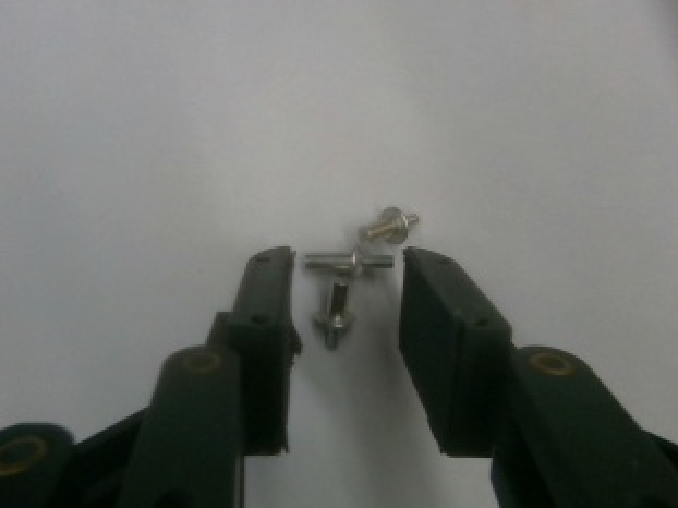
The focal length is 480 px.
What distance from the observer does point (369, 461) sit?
0.378ft

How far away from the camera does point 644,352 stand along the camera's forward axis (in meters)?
0.12

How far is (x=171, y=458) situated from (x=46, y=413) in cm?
8.4

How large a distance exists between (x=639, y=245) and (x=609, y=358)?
0.03 metres

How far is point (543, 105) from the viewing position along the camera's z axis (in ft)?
0.42

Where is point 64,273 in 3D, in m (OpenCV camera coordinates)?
(-0.070, 0.005, 0.115)

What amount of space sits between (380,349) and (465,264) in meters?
0.03

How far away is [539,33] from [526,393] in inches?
4.13

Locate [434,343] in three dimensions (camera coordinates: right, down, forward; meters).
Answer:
(0.016, 0.015, 0.080)

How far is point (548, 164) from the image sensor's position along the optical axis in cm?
12.6

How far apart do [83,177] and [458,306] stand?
0.10 m

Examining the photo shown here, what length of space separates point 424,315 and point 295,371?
4.3 centimetres

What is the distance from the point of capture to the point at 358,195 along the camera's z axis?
12.1 centimetres

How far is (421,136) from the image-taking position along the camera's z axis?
124 millimetres

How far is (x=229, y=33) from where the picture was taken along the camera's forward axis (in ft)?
0.41

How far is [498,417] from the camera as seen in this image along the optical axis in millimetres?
72

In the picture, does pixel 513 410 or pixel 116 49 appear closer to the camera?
pixel 513 410

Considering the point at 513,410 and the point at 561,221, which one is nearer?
the point at 513,410

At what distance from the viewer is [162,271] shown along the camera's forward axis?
11.7 cm

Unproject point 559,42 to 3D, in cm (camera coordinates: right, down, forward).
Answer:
(5.8, -5.6, 12.9)

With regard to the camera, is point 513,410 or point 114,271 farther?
point 114,271
